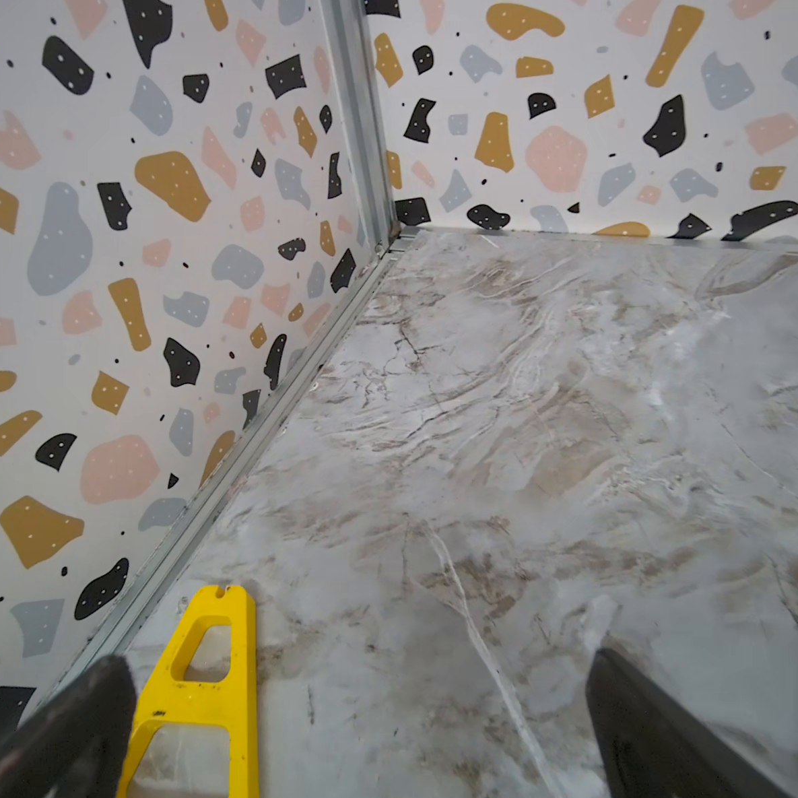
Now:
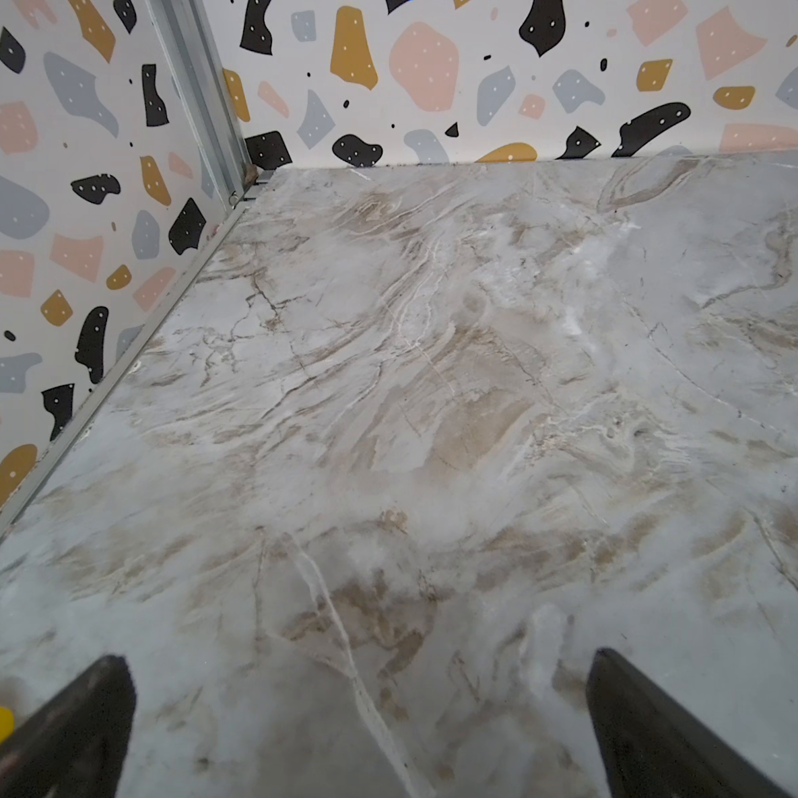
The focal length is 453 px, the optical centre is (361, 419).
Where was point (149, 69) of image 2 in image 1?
[335, 156]
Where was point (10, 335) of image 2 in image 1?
[232, 355]
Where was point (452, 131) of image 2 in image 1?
[574, 208]
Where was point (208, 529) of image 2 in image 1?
[371, 509]
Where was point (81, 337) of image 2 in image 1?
[269, 356]
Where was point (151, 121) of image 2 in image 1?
[331, 194]
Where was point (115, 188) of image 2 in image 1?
[302, 247]
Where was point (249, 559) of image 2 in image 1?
[399, 533]
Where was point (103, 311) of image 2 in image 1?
[283, 337]
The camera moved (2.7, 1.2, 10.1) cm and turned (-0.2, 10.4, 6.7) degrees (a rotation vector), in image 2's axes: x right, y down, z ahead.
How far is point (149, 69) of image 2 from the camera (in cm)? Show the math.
Same point in image 1: (335, 156)
Lens distortion: small, but non-square pixels can throw off triangulation
Depth by eye ≈ 37.3 cm
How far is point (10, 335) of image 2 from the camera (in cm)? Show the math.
Same point in image 1: (232, 355)
Lens distortion: small
Without the rotation = (232, 355) rotated by (0.2, -10.4, -6.7) degrees = (130, 370)
Shift in x = 130 − 10 = 120 px
Pixels from centre = 130 − 361 = -231 px
Depth = (focal length × move right − pixels from centre × move ahead) / shift = (453 × 2.7 − (-231) × 10.1) / 120 = (1223.1 − (-2333.1)) / 120 = 3556.2 / 120 = 29.6 cm
